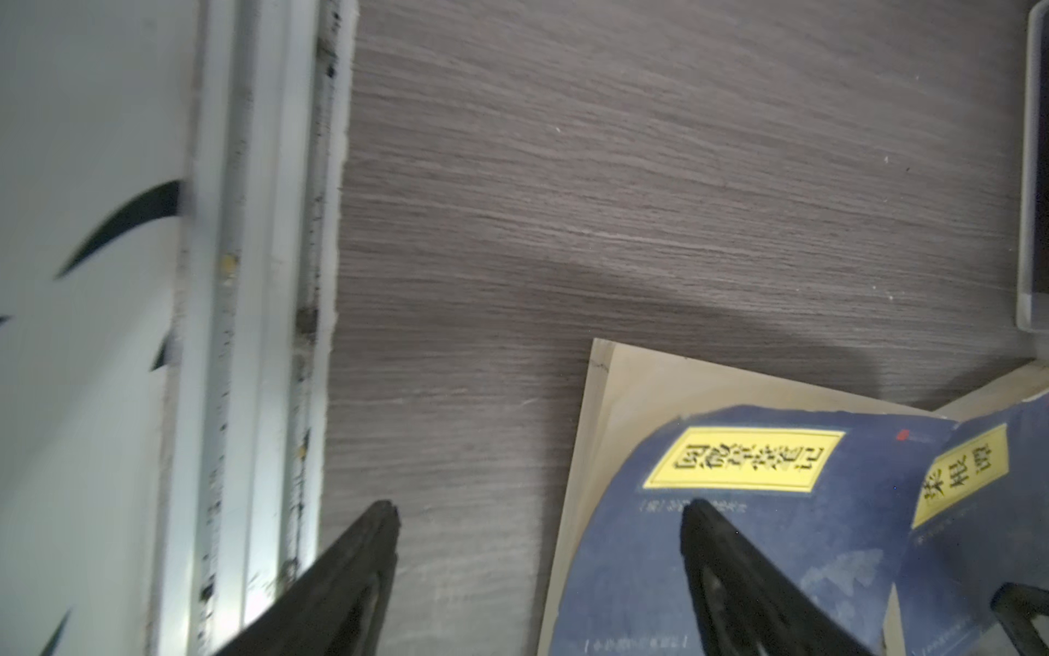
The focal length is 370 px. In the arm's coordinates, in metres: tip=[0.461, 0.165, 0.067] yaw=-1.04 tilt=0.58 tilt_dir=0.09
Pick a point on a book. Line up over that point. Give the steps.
Book: pixel (810, 461)
Where the gripper would land: (500, 462)
Offset right in the image ~ 0.127 m
Offset up in the image ~ -0.004 m
Image right, in the arm's axes = (cos(yaw), sin(yaw)) = (cos(-1.04), sin(-1.04)) = (0.506, -0.862)
Image up, in the arm's axes = (-sin(yaw), cos(yaw)) = (0.862, 0.506)
Move = offset right * image right + offset up * image up = 0.127 * (0.506, -0.862) + (-0.004) * (0.862, 0.506) = (0.061, -0.111) m
New position = tip + move = (0.461, 0.165) + (0.061, -0.111) = (0.522, 0.054) m
Length of the move = sqrt(0.061**2 + (-0.111)**2) = 0.127 m
Already lined up (within 0.02 m)? 0.127 >= 0.02, so no
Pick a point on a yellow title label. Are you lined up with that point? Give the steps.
Yellow title label: pixel (730, 458)
Where the gripper would land: (500, 462)
Offset right in the image ~ 0.080 m
Offset up in the image ~ 0.003 m
Image right, in the arm's axes = (cos(yaw), sin(yaw)) = (cos(-1.04), sin(-1.04)) = (0.506, -0.862)
Image up, in the arm's axes = (-sin(yaw), cos(yaw)) = (0.862, 0.506)
Move = offset right * image right + offset up * image up = 0.080 * (0.506, -0.862) + 0.003 * (0.862, 0.506) = (0.043, -0.067) m
New position = tip + move = (0.461, 0.165) + (0.043, -0.067) = (0.504, 0.098) m
Length of the move = sqrt(0.043**2 + (-0.067)**2) = 0.080 m
Lined up (within 0.02 m)? 0.080 >= 0.02, so no
